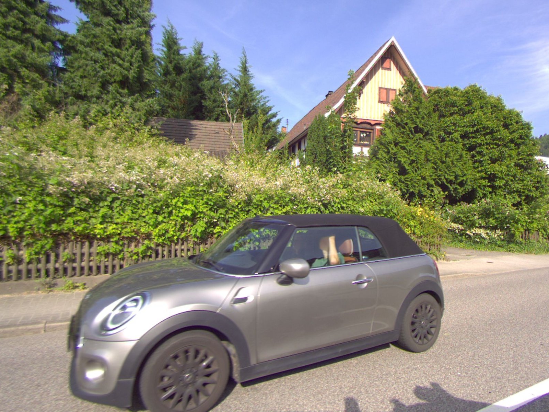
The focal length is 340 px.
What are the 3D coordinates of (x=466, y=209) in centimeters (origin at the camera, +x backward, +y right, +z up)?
(-1451, 858, -14)

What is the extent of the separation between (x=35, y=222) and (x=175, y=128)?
1731 centimetres

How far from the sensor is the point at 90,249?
5707mm

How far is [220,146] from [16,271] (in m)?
16.3

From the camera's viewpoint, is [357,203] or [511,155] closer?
[357,203]

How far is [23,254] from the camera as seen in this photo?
5.39 meters

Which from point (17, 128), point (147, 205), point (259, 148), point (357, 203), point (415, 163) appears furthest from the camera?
point (415, 163)

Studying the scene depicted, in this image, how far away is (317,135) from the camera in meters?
12.7

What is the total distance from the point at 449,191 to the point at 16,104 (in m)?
18.6

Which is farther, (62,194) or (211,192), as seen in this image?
(211,192)

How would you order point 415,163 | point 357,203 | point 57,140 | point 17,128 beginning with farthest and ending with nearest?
1. point 415,163
2. point 17,128
3. point 57,140
4. point 357,203

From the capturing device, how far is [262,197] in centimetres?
766

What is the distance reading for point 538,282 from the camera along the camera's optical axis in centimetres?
690

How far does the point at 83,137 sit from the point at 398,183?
13522 millimetres

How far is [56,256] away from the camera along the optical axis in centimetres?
560

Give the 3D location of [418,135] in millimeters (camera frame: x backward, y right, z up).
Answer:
(-17597, 7726, 3631)

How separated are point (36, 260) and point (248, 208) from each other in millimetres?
3641

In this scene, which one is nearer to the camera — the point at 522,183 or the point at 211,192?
the point at 211,192

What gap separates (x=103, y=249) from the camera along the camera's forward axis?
5.84 m

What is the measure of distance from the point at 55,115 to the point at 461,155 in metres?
17.7

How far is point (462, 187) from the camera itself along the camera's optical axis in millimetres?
16608

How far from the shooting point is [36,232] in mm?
5431

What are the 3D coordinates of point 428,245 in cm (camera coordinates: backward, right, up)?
(-382, 180, -44)
